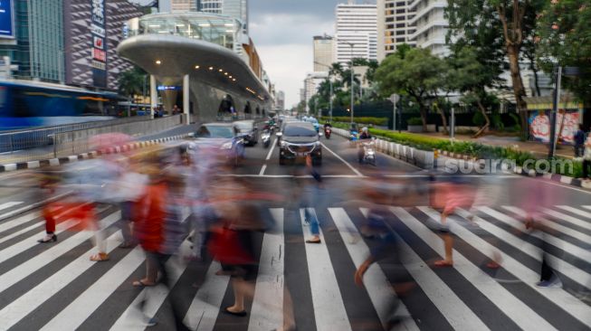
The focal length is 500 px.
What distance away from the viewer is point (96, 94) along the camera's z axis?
36.3 meters

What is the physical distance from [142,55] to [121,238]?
155 feet

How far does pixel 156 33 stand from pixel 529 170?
4093 cm

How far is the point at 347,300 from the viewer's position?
545 centimetres

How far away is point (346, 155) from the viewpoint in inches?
941

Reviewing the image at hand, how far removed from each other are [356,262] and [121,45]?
49.5 m

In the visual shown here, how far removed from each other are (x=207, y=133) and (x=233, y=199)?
15595mm

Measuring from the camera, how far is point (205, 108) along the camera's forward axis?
67.1m

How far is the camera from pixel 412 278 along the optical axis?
619cm

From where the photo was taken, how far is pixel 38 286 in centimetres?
591

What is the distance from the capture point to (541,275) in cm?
601

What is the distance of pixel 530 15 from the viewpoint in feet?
115

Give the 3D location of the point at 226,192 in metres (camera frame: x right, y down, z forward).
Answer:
(-0.63, 0.25, 4.63)

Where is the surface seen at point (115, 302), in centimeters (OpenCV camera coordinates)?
(-193, 147, 538)

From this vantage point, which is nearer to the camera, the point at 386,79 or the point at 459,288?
the point at 459,288

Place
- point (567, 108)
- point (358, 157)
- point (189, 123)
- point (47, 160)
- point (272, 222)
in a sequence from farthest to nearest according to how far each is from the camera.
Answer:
point (189, 123) → point (567, 108) → point (47, 160) → point (358, 157) → point (272, 222)

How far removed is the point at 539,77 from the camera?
178 ft

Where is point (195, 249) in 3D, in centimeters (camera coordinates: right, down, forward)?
(-140, 117, 698)

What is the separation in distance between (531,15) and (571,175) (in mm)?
23364

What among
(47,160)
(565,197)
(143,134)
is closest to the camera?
(565,197)

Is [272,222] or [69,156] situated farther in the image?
[69,156]

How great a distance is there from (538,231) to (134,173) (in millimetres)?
4832

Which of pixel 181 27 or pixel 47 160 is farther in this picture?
pixel 181 27
